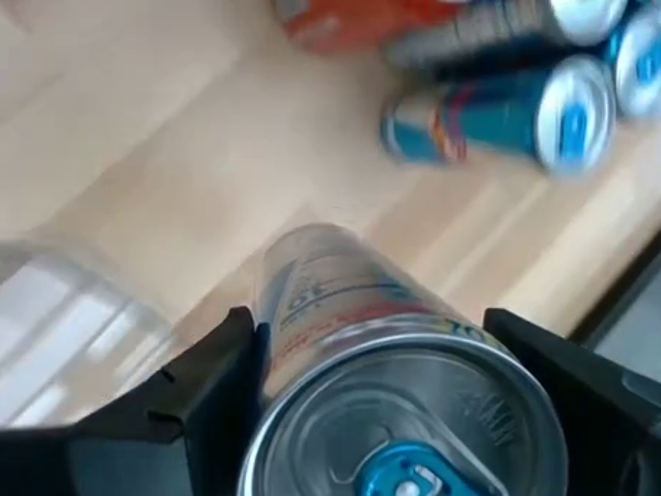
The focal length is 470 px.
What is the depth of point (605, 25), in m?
0.217
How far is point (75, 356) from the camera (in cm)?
27.4
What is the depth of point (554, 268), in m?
0.433
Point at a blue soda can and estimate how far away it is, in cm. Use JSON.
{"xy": [537, 113], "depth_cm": 21.0}
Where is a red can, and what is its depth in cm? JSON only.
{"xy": [334, 26], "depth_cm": 23.5}
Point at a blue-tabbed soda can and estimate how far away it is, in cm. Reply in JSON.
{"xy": [642, 48], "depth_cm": 23.0}
